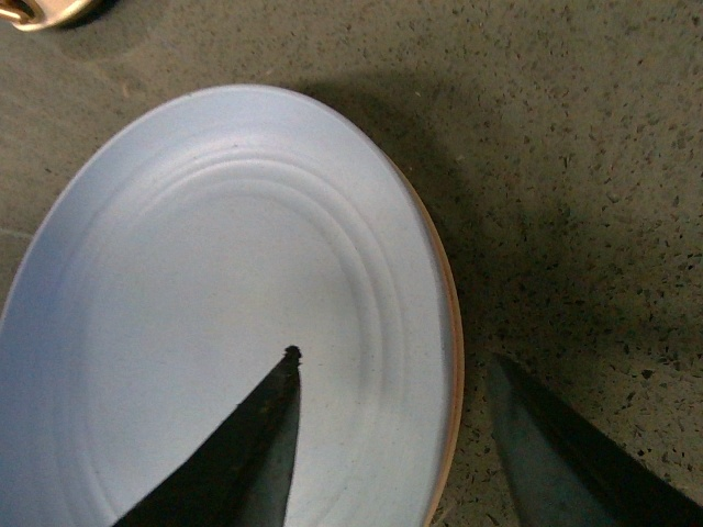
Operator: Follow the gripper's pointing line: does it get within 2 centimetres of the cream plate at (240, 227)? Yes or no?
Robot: no
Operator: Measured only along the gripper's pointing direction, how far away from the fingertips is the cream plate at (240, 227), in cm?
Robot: The cream plate at (240, 227) is 9.7 centimetres ahead.
